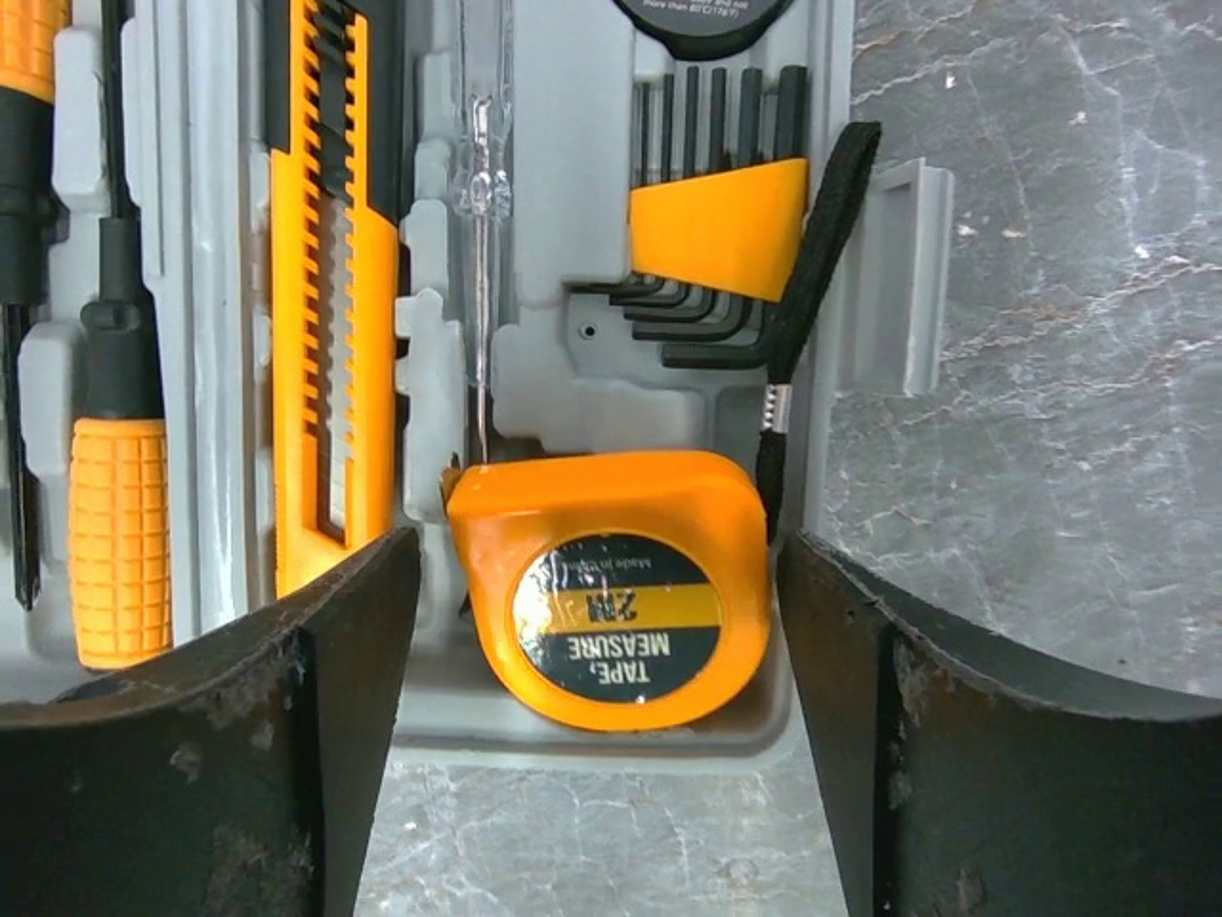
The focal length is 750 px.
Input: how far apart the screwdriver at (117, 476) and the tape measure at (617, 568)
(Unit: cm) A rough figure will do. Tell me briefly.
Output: Best guess: 10 centimetres.
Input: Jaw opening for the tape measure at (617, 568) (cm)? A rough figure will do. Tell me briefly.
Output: roughly 6 centimetres
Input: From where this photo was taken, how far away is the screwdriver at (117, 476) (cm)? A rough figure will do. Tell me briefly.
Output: It's about 15 centimetres away.
